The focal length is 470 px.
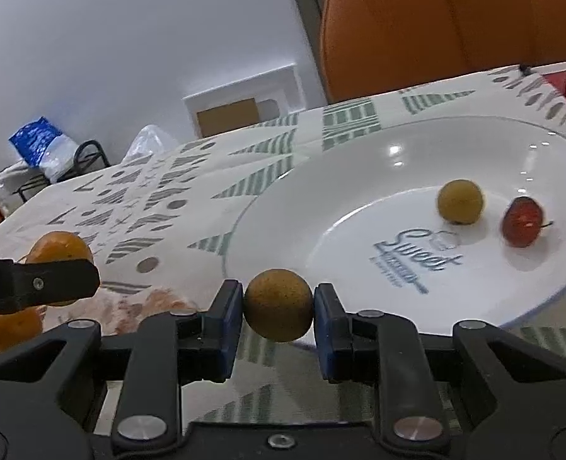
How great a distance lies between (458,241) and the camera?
252 mm

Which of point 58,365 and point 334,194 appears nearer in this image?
point 58,365

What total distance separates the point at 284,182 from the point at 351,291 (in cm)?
9.6

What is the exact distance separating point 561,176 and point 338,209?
5.64 inches

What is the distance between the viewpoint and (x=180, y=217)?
15.58 inches

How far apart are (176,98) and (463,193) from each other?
171.2cm

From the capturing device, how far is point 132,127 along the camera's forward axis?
1890 millimetres

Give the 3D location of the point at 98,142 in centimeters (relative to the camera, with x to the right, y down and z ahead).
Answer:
(-81.7, -37.4, 194.7)

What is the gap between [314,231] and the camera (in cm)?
29.7

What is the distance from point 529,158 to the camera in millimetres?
253

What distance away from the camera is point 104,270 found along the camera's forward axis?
34.9 centimetres

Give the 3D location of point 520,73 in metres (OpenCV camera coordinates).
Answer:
(0.248, -0.156, 0.424)

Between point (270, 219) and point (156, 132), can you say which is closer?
point (270, 219)

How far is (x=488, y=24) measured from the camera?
0.671 metres

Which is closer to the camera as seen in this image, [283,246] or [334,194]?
[283,246]

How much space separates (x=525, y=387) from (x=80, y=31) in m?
2.024

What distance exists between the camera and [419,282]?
23.8 cm
